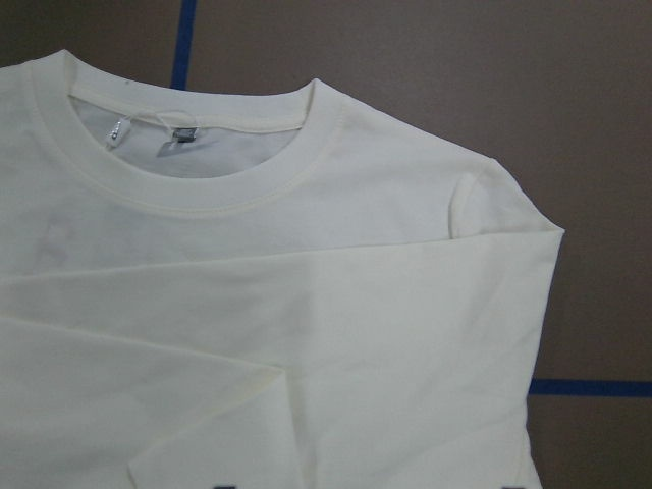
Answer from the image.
Question: Is the collar at pixel (194, 173) farther from the camera than the point at (431, 58), or is it the other way around? Answer in a sentence.
Answer: The point at (431, 58) is deeper.

Question: camera to the point at (201, 381) distance pls
Tell me briefly.
Answer: Depth: 26.6cm.

Question: The point at (557, 147) and the point at (352, 386): which one is nearer to the camera? Answer in a sentence.
Answer: The point at (352, 386) is closer.

Question: From where this photo was taken, how far away is the point at (339, 330)? Tell me briefly.
Answer: Roughly 28.8cm from the viewpoint.

Question: Does the point at (500, 266) appear closer to the camera than the point at (628, 50) in this picture?
Answer: Yes

